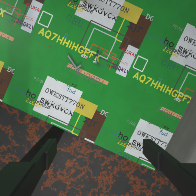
Q: If the end effector travels 5 inches straight along where it's pointed, does it stop short of the hex key?
A: Yes
Q: Sideways, where's the hex key compared to the fingertips? A rough figure will do. Don't use digits.
A: Two inches left
Q: how far from the bolt are the gripper tips right now
A rough figure will do. Don't use digits.
A: Twelve inches
